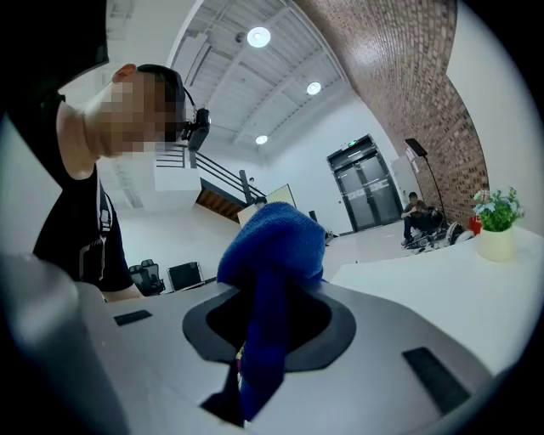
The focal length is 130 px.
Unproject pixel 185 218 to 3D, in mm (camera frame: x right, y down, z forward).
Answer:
(-2791, 108, 3704)

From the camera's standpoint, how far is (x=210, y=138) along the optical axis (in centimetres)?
507.4

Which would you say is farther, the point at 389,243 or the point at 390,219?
the point at 390,219

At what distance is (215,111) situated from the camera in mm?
4038

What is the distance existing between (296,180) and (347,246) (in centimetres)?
376.4

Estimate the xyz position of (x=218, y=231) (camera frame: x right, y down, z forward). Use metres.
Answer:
(-1.923, 0.572, 4.353)

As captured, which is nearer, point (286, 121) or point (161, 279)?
point (161, 279)

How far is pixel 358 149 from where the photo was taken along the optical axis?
3.98 meters

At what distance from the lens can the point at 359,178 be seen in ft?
13.70

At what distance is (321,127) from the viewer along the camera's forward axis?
4.66 meters

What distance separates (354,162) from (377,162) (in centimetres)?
87.3

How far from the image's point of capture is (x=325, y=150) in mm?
4778

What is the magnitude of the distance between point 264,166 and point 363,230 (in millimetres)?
5779

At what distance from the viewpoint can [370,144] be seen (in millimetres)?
3618

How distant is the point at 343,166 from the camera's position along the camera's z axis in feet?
14.68

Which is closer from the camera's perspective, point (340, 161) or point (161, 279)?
point (161, 279)

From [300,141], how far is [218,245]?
562.4 centimetres

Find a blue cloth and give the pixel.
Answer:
(272, 256)
